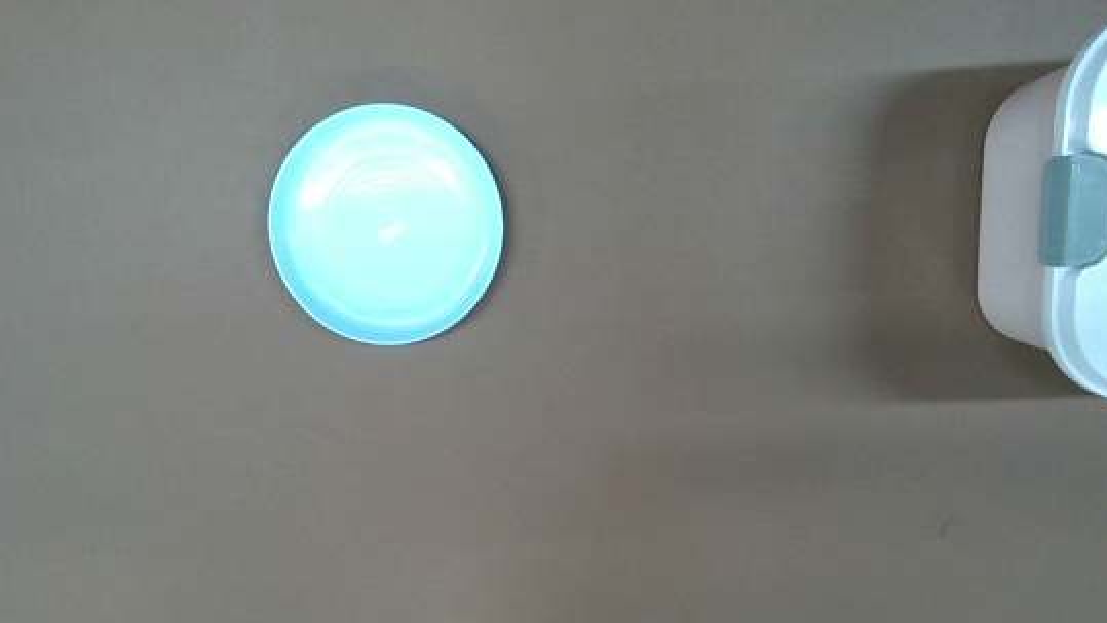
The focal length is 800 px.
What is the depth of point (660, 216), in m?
0.626
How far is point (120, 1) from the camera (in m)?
0.610
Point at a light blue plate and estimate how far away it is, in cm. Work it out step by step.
Location: (389, 225)
Endpoints: (386, 103), (386, 344)
Apparent span = 344 − 103 = 241 px
Actual span ≈ 18.4 cm
Depth = focal length × actual span / apparent span = 800 × 18.4 / 241 = 61.1 cm
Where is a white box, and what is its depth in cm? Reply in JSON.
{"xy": [1105, 216], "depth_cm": 46.6}
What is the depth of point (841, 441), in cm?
65.4
